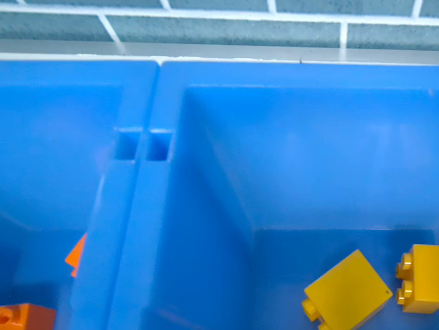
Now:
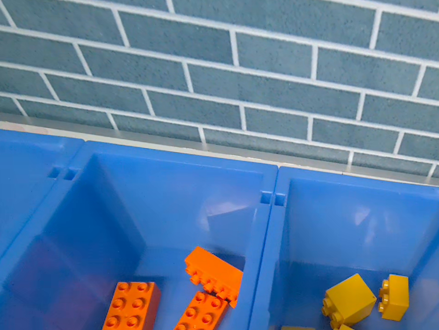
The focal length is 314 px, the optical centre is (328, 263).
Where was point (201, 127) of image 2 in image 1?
[102, 15]
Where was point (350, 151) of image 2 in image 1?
[342, 23]
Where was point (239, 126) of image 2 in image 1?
[157, 2]
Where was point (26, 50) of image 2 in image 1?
out of view
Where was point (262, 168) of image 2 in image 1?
[126, 76]
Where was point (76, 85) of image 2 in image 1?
out of view
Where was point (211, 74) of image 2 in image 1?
out of view
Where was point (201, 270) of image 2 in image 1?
hidden
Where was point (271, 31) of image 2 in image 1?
out of view
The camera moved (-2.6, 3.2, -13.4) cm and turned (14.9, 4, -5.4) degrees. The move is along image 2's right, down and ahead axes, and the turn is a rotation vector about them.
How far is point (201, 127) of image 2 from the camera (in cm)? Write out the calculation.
Match in image 1: (102, 15)
Lens distortion: small, but non-square pixels can throw off triangulation
Depth ≈ 45.0 cm
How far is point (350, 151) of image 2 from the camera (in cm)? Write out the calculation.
Match in image 1: (342, 23)
Lens distortion: small, but non-square pixels can throw off triangulation
Depth ≈ 46.2 cm
